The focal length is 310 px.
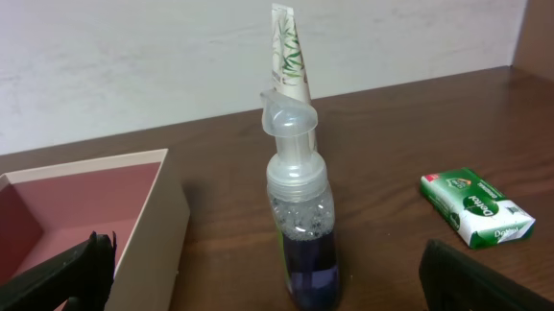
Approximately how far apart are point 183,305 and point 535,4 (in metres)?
0.734

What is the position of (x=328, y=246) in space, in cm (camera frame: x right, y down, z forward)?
(3.5, 6.2, 21.5)

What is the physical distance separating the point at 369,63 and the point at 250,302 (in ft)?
1.575

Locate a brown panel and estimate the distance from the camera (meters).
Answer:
(548,15), 0.544 meters

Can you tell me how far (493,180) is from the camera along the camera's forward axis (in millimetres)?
365

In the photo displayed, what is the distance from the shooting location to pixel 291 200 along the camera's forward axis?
0.198m

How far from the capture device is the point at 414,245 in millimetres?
303

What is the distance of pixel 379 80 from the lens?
2.007ft

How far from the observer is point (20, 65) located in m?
0.501

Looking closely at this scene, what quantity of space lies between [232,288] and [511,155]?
37.5 cm

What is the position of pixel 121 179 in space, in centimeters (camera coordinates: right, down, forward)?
(-17.0, 2.7, 33.4)

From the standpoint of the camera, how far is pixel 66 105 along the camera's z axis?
0.545m

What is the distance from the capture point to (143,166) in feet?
1.068

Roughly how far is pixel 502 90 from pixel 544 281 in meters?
0.412

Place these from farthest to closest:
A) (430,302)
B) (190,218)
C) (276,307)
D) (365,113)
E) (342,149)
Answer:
1. (365,113)
2. (342,149)
3. (190,218)
4. (276,307)
5. (430,302)

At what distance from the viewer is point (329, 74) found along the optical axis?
0.590m

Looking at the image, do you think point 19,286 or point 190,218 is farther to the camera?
point 190,218

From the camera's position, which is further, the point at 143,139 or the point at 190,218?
the point at 143,139
